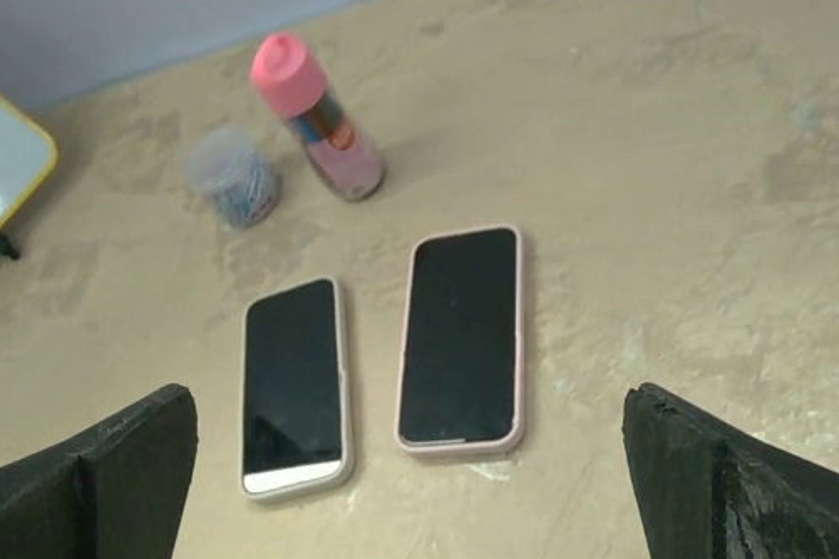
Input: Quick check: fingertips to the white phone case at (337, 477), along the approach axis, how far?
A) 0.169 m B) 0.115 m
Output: B
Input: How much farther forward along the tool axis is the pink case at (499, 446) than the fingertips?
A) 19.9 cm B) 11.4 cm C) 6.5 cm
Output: B
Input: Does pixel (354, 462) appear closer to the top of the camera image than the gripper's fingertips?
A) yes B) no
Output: B
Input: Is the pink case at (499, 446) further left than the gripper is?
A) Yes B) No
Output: B
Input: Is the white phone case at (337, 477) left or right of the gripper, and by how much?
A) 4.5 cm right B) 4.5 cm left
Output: B
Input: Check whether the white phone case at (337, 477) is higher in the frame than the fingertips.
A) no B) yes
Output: A
